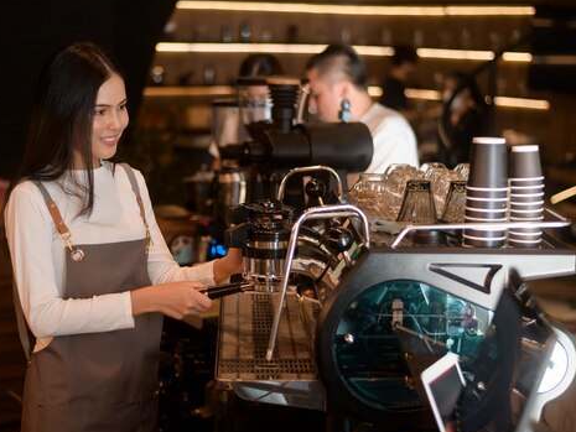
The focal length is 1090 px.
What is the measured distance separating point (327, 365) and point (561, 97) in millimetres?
7527

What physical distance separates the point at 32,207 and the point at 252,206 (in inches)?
21.2

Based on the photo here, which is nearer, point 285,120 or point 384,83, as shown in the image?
point 285,120

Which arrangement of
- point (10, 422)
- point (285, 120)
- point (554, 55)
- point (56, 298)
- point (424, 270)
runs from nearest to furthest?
point (424, 270) < point (56, 298) < point (285, 120) < point (10, 422) < point (554, 55)

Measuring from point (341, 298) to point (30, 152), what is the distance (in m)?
1.05

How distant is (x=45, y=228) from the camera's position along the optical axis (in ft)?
8.66

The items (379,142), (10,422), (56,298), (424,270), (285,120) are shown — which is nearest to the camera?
(424,270)

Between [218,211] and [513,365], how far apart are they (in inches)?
94.2

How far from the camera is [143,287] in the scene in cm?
279

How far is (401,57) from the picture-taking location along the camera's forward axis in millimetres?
9416

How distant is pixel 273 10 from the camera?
990 cm

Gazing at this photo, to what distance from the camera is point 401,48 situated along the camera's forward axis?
9.45 m

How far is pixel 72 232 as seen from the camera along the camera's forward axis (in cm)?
269

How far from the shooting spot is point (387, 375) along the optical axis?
219 centimetres

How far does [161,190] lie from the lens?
6989 mm

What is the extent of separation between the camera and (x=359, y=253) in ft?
7.02

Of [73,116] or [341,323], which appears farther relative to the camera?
[73,116]

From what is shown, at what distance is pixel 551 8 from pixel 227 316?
7.11 metres

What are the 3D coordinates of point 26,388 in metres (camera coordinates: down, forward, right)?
(0.44, 2.78, -0.67)

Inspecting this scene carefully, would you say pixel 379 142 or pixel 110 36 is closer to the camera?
pixel 379 142

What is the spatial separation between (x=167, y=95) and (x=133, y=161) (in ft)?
8.22

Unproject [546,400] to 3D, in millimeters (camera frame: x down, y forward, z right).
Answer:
(348, 2078, 488)

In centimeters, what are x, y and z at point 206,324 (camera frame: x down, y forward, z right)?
(35, 351, -26)
